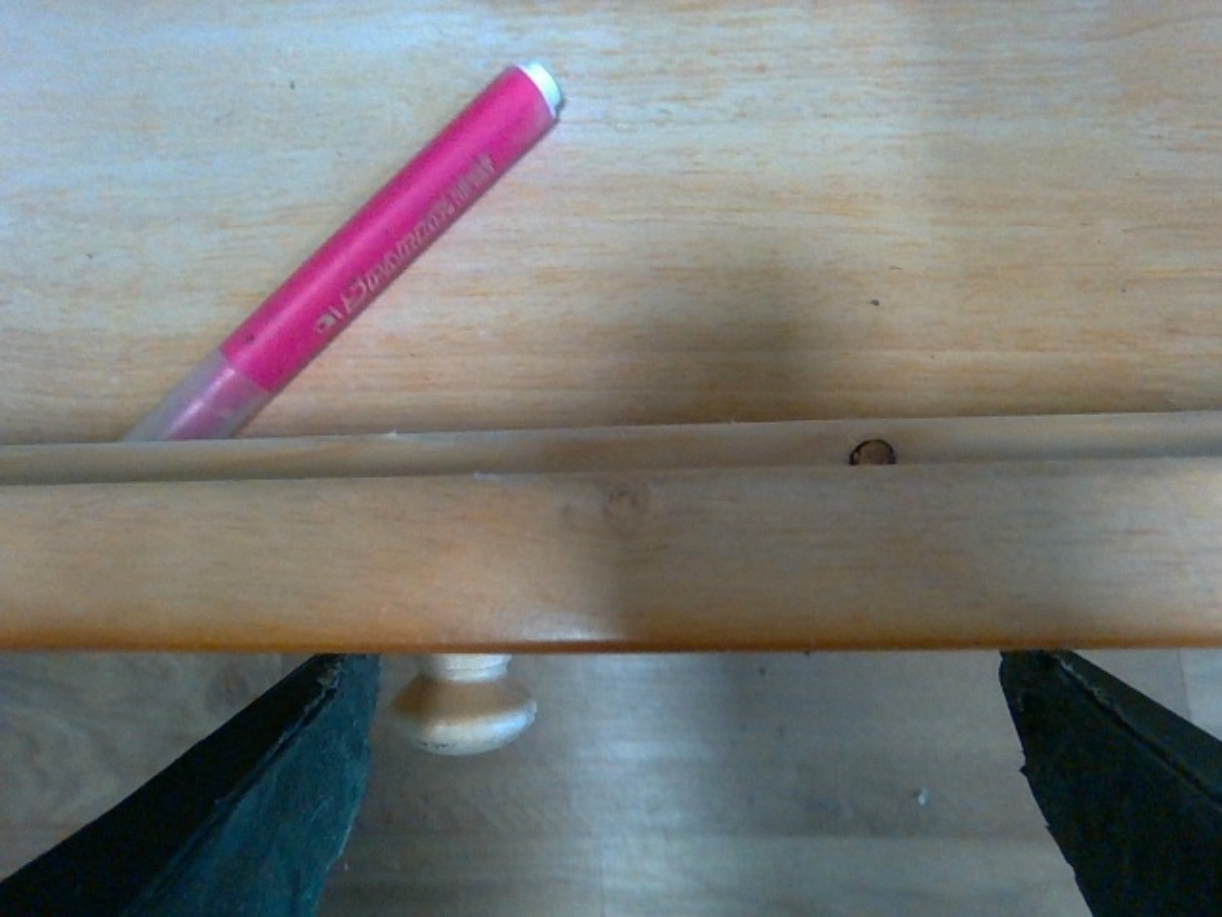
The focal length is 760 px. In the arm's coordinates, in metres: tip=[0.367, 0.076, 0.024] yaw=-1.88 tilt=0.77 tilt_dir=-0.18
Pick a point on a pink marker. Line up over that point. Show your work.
Pink marker: pixel (363, 247)
Where the gripper would land: (671, 638)
Offset right in the image ≈ -0.061 m
Offset up in the image ≈ 0.074 m
Image right, in the arm's axes = (cos(yaw), sin(yaw)) = (cos(-1.88), sin(-1.88)) = (-0.304, -0.953)
Image up, in the arm's axes = (-sin(yaw), cos(yaw)) = (0.953, -0.304)
Move = offset right × image right + offset up × image up = -0.061 × (-0.304, -0.953) + 0.074 × (0.953, -0.304) = (0.089, 0.036) m
Goal = tip + move = (0.367, 0.076) + (0.089, 0.036) = (0.456, 0.112) m
Length of the move = √(0.089² + 0.036²) = 0.096 m
Already lined up (within 0.02 m)? 0.096 ≥ 0.02, so no
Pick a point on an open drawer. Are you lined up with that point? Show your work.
Open drawer: pixel (611, 554)
Where the gripper would land: (671, 638)
Offset right in the image ≈ -0.004 m
Offset up in the image ≈ 0.006 m
Image right, in the arm's axes = (cos(yaw), sin(yaw)) = (cos(-1.88), sin(-1.88)) = (-0.304, -0.953)
Image up, in the arm's axes = (-sin(yaw), cos(yaw)) = (0.953, -0.304)
Move = offset right × image right + offset up × image up = -0.004 × (-0.304, -0.953) + 0.006 × (0.953, -0.304) = (0.007, 0.002) m
Goal = tip + move = (0.367, 0.076) + (0.007, 0.002) = (0.374, 0.078) m
Length of the move = √(0.007² + 0.002²) = 0.007 m
Lined up (within 0.02 m)? 0.007 < 0.02, so yes
